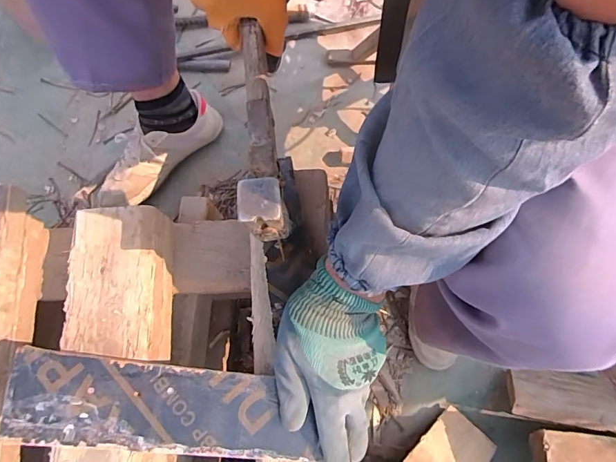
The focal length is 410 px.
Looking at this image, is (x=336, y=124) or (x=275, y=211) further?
(x=336, y=124)

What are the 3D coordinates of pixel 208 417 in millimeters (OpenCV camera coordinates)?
(-86, 160, 357)

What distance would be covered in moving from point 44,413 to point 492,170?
0.380 metres

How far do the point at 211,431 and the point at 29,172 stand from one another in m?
0.621

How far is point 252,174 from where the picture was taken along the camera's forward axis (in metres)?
0.334

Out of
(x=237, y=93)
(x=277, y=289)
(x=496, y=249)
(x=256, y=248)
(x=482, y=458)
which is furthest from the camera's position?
(x=237, y=93)

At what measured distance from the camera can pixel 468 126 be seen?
0.201 metres

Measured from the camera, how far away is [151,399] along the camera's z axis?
355mm

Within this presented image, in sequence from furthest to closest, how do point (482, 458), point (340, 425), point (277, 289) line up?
point (482, 458) → point (277, 289) → point (340, 425)

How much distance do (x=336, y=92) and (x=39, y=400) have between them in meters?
0.669

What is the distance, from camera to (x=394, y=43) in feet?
1.777

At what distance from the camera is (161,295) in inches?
17.48

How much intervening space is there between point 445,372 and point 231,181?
483 mm

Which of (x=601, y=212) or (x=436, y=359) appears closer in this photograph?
(x=601, y=212)

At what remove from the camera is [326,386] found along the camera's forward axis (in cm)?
33.9

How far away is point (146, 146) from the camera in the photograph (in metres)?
0.663

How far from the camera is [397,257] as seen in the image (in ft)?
0.966

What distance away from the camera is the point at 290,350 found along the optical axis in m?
0.345

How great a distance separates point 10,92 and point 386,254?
2.682 ft

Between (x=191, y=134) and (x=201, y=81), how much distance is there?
6.19 inches

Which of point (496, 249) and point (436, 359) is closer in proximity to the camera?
point (496, 249)

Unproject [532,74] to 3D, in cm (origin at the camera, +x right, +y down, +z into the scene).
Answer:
(9.0, -6.3, 16.6)

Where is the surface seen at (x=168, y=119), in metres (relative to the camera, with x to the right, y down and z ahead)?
(-0.224, -0.179, 0.660)
